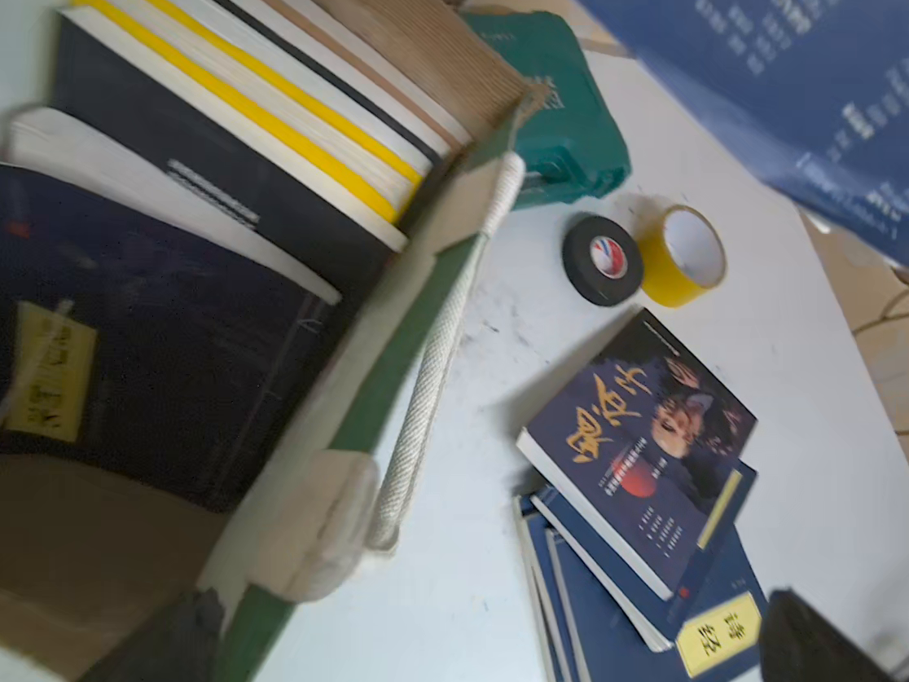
### To find the dark blue book at [635, 442] in the image after spotting the outermost navy book at [158, 381], should I look right or left?
Right.

### Swinging the camera to the left, is the outermost navy book at [158, 381] lost from view later or earlier than the middle of the current shot?
Later.

### If the gripper must avoid moving toward the yellow label at [49, 405], should it shift left or right in the camera image?
Right.

### Is the list [the dark blue book at [635, 442], the yellow label at [49, 405]] already sorted by image x from largest to smallest, with x growing rightward?
Yes.

### With two side-by-side cameras at this spot, which would have the smaller pixel offset between views: the yellow label at [49, 405] or the dark blue book at [635, 442]?
The dark blue book.

